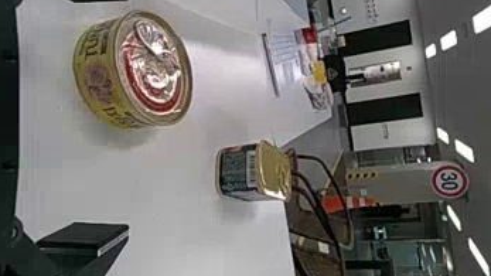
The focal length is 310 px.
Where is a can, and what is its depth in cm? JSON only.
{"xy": [133, 72], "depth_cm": 18.3}
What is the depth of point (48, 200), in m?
0.152
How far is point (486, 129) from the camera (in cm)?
439.5
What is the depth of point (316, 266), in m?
1.279
